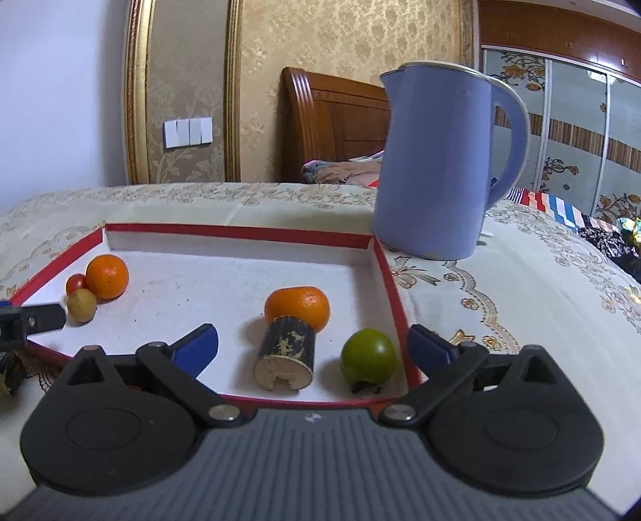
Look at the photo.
- Of the red cherry tomato at (76, 281) and the blue kettle at (435, 194), which lies nearer to the camera?
- That would be the red cherry tomato.
- Which of the red shallow box at (192, 275) and the green fruit at (368, 355) is at the greater distance from the camera?
- My answer is the red shallow box.
- Would you mind estimating how wide the green fruit at (368, 355) is in millimeters?
- I'd estimate 34mm.
